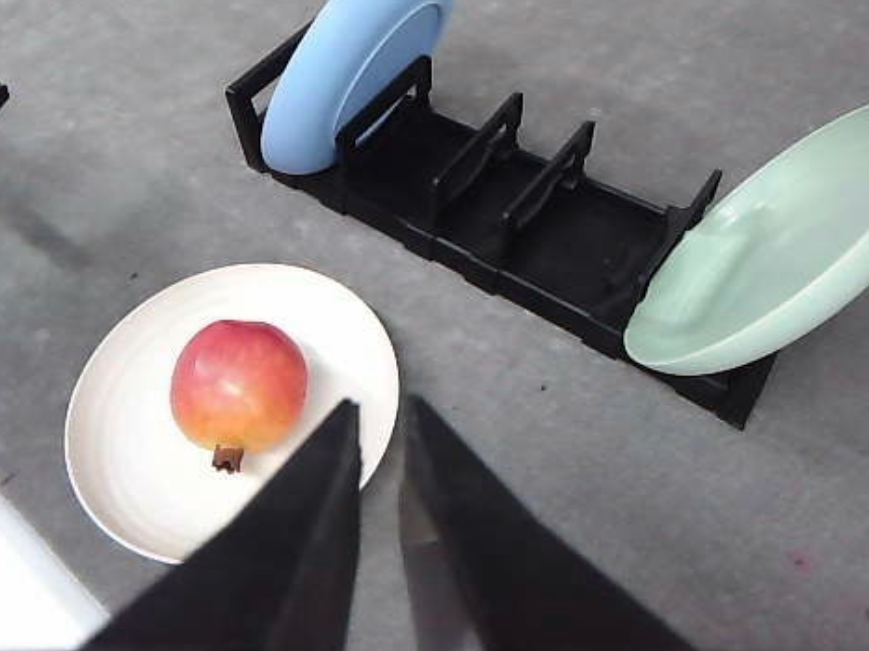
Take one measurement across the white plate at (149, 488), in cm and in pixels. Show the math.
Real size ≈ 20.2 cm
Edge pixels: (67, 468), (386, 335)
Size in the image = √((386 − 67)² + (468 − 335)²) = 346 px
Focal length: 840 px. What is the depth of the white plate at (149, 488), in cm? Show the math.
Distance from the camera = focal length × real size / size in the image = 840 × 20.2 / 346 = 49.0 cm
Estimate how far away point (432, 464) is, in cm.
10.2
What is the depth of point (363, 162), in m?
0.623
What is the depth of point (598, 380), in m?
0.514
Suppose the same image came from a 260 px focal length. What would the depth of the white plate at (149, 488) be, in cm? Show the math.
Distance from the camera = focal length × real size / size in the image = 260 × 20.2 / 346 = 15.2 cm
